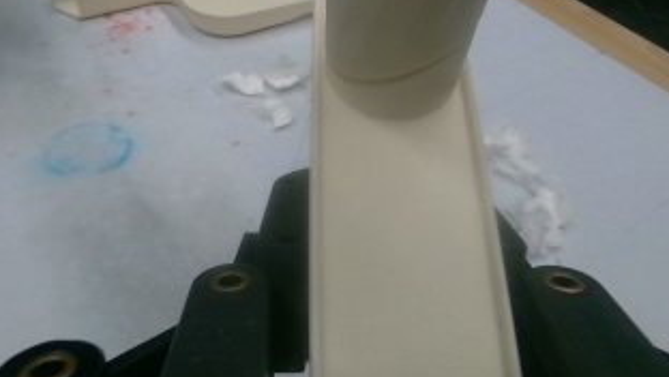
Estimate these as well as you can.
[request] Guess how far the point at [657, 268] is from the lens.
(a) 45 in
(b) 96 in
(c) 10 in
(d) 21 in
[reply] (c)
[request] nearer the camera? the point at [479, 54] or the point at [88, 146]
(a) the point at [88, 146]
(b) the point at [479, 54]
[reply] (a)
[request] Depth of the point at [393, 99] from the viewer?
(a) 8 in
(b) 4 in
[reply] (b)
[request] Is the point at [402, 294] or is the point at [209, 3] the farther one from the camera?
(a) the point at [209, 3]
(b) the point at [402, 294]
[reply] (a)
[request] Please estimate how far the point at [393, 99] lies from the point at [209, 3].
(a) 19 in
(b) 13 in
(c) 10 in
[reply] (b)
[request] Quick one: depth of the point at [153, 202]?
(a) 20 in
(b) 10 in
[reply] (b)
